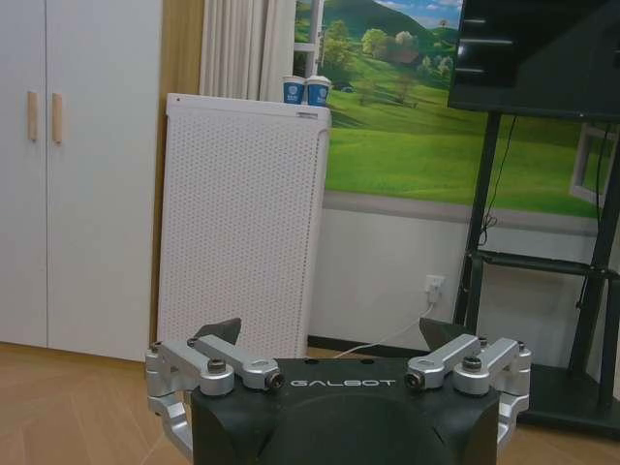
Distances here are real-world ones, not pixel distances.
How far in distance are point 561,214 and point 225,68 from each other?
1591 mm

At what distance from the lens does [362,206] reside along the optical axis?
1.762m

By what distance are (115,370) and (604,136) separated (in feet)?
7.323

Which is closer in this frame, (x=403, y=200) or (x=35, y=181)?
(x=35, y=181)

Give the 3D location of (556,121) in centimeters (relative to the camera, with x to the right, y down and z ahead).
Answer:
(105.0, -49.6, 160.8)

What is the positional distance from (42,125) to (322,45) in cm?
114.2

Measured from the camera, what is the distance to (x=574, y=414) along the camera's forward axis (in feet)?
4.507

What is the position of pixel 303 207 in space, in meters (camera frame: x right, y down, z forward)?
(-0.022, -0.103, 1.303)

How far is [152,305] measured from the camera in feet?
4.618

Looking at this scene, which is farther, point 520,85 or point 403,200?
point 403,200

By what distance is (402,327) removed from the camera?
72.10 inches

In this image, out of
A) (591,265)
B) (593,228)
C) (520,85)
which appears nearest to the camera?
(520,85)

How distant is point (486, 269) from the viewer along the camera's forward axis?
1.747 meters

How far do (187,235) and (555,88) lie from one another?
143.7 cm

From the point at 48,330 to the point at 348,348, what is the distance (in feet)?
4.150

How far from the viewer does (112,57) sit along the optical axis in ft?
4.154

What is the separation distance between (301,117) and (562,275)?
1376 millimetres

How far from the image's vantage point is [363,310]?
1839mm

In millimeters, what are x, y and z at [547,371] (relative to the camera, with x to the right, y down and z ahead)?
(1058, 594, 1680)

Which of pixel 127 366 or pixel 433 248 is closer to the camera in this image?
pixel 127 366

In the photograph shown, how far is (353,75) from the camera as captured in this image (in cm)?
167.6

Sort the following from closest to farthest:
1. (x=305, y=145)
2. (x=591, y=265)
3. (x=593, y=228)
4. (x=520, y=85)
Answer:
1. (x=305, y=145)
2. (x=520, y=85)
3. (x=591, y=265)
4. (x=593, y=228)

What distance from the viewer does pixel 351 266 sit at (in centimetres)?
181.1
